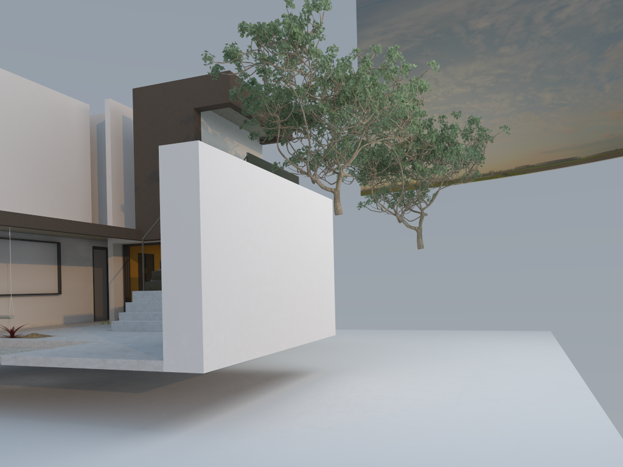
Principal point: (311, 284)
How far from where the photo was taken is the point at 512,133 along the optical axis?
66.4 ft

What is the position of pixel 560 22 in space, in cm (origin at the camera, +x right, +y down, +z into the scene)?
(880, -926, 1897)

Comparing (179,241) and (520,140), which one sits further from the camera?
(520,140)

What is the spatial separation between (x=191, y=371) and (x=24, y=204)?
9.20m

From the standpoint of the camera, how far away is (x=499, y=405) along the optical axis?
648 cm

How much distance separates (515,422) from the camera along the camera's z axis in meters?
5.68

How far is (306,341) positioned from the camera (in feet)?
26.4

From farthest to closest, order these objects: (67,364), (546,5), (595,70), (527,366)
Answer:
(546,5)
(595,70)
(527,366)
(67,364)

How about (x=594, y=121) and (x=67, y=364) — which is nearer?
(x=67, y=364)

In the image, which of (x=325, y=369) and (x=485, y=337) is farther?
(x=485, y=337)

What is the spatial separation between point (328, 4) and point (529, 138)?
13.2 metres

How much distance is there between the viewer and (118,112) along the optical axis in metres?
14.2

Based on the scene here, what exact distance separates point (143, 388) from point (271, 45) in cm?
595

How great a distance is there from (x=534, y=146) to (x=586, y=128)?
1.82m

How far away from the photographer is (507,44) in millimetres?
20336

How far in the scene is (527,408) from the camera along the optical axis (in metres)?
6.33

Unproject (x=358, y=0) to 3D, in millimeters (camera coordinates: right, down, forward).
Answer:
(2103, -12645, 23958)

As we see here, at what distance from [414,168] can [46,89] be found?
11.0m

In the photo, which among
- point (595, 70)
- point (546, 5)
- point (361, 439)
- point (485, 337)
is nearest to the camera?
point (361, 439)

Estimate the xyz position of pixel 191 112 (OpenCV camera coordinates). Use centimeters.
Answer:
(-282, -406, 1267)

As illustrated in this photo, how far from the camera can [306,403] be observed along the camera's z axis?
270 inches

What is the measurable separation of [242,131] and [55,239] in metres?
5.67

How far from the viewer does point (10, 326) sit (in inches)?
471
